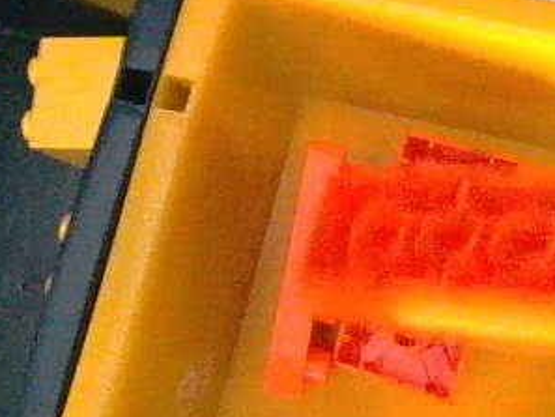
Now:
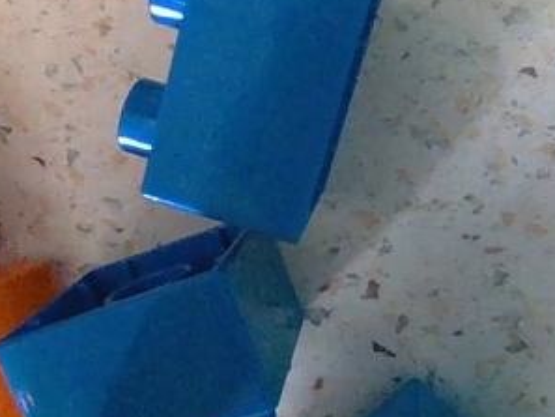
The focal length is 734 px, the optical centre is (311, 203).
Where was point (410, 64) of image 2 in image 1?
out of view
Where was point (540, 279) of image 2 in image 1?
out of view
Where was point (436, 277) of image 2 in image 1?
out of view
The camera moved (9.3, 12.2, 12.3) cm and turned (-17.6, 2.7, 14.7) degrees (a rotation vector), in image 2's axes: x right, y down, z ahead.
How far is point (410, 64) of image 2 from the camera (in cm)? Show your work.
Same point in image 1: out of view, so can't triangulate
Depth ≈ 10.8 cm
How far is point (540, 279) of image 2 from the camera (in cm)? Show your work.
Same point in image 1: out of view, so can't triangulate
Depth ≈ 11.2 cm
